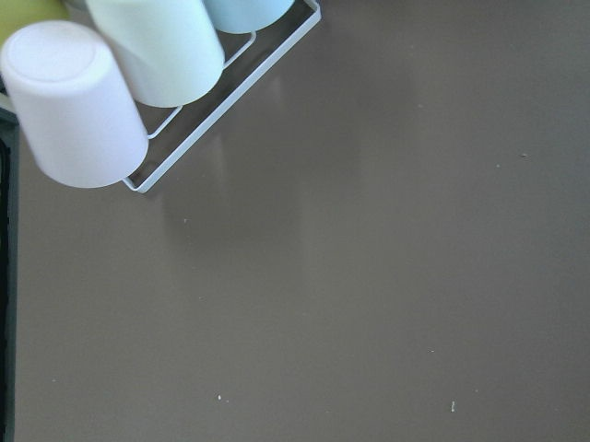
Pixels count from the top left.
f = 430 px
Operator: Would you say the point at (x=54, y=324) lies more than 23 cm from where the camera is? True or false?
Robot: True.
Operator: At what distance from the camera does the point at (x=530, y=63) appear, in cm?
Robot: ~35.0 cm.
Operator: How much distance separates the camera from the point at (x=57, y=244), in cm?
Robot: ~39.1 cm.
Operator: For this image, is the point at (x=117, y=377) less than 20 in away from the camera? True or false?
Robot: True.
